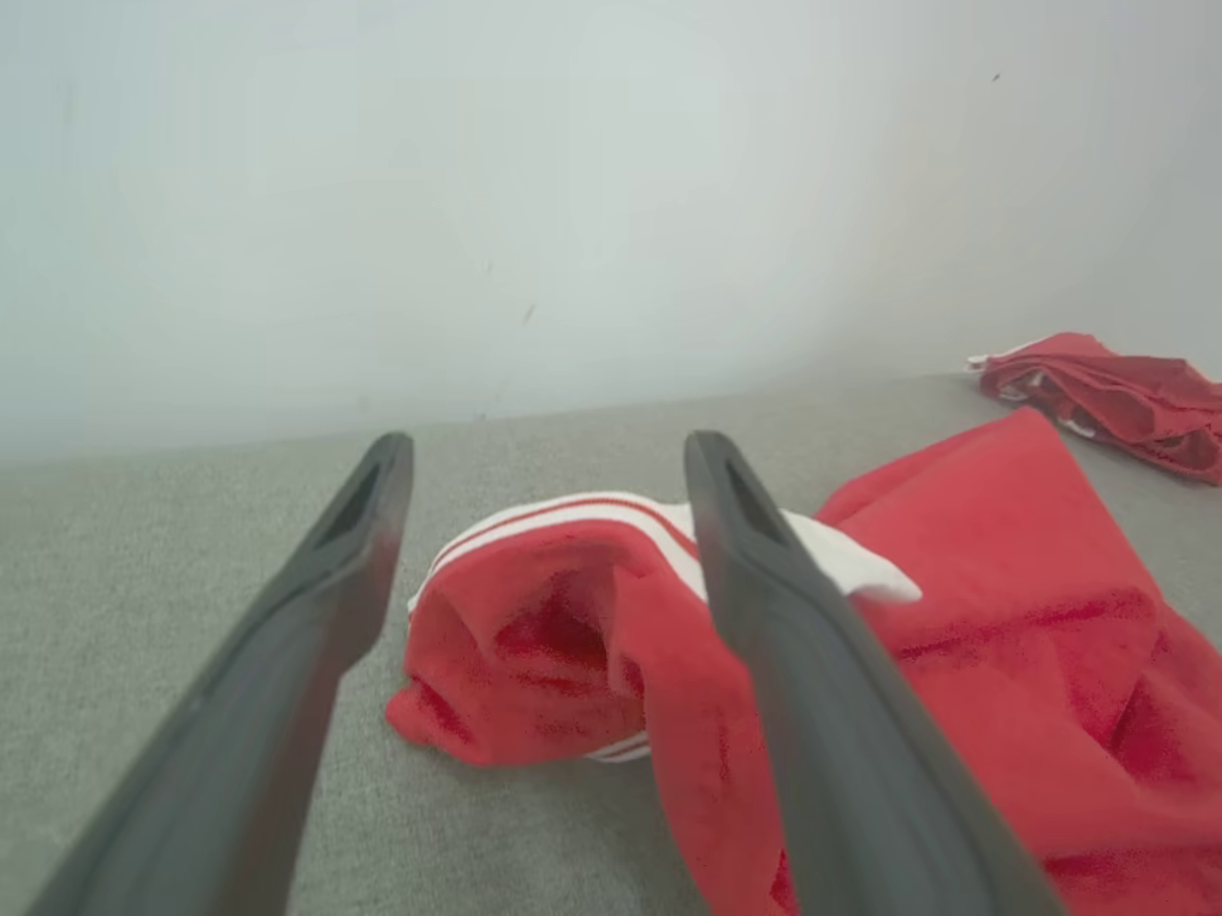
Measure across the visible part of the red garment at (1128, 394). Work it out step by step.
Physical span ≈ 5.8 cm
Edges: (1109, 442), (1144, 357)
Span in the image = √((1144 − 1109)² + (442 − 357)²) = 92 px
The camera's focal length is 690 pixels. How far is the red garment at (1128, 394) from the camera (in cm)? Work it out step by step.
Distance = focal length × physical span / span in the image = 690 × 5.8 / 92 = 43.5 cm
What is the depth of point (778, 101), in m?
0.499
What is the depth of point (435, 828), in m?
0.186
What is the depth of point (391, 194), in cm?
44.1
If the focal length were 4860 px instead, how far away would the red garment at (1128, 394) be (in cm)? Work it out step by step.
Distance = focal length × physical span / span in the image = 4860 × 5.8 / 92 = 306.4 cm
